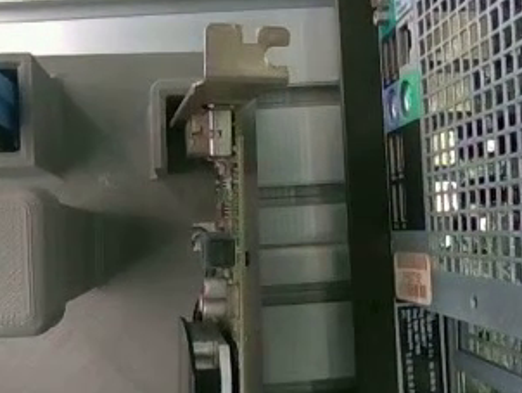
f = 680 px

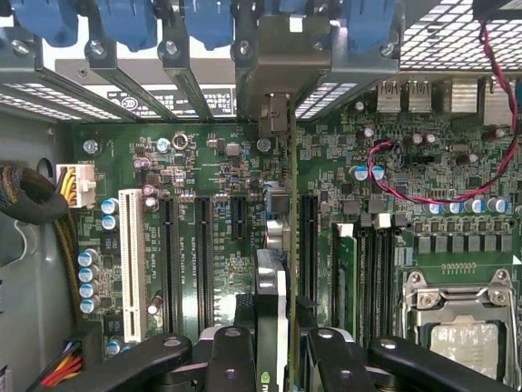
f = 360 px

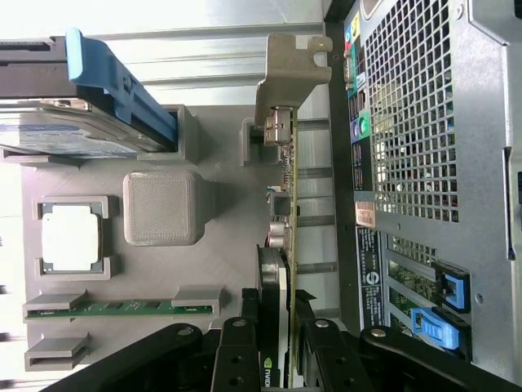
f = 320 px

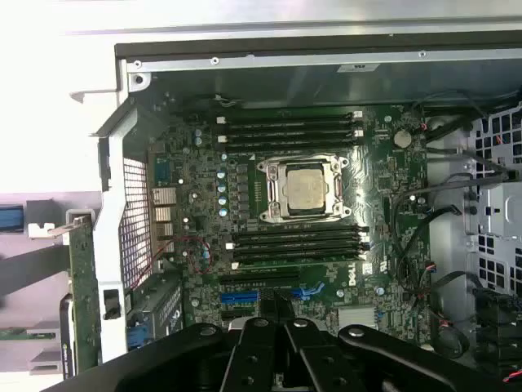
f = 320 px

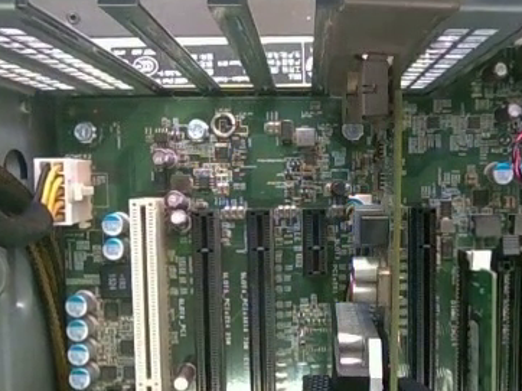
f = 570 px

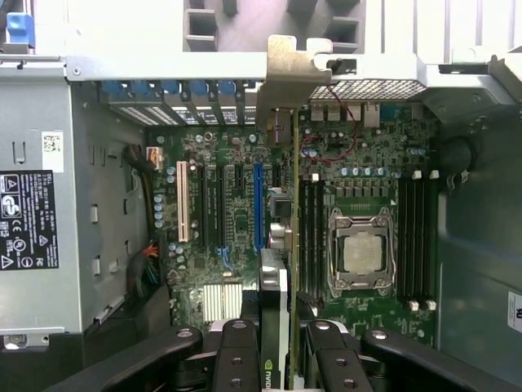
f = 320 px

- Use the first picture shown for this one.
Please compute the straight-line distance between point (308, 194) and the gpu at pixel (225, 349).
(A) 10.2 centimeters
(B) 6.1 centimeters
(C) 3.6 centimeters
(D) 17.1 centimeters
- A
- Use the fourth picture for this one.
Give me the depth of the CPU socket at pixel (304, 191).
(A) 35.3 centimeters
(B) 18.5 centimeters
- A
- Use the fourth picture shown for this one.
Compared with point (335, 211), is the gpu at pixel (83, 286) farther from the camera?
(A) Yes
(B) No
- B
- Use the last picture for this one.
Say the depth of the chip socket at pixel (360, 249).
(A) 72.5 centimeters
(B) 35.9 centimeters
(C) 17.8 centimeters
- B
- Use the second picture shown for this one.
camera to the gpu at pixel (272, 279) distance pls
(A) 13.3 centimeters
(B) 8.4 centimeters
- A
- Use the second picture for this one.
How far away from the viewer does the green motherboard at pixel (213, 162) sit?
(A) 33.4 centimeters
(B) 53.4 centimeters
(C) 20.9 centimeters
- C
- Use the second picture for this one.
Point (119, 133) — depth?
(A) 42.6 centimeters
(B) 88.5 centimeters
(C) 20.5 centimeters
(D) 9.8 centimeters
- C
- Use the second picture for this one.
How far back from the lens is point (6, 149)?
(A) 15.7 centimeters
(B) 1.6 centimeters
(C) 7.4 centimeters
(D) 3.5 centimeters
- A
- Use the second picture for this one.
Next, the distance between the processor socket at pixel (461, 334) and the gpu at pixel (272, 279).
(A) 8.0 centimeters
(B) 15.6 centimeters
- B
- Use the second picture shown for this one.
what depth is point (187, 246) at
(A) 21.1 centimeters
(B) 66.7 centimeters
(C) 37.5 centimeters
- A
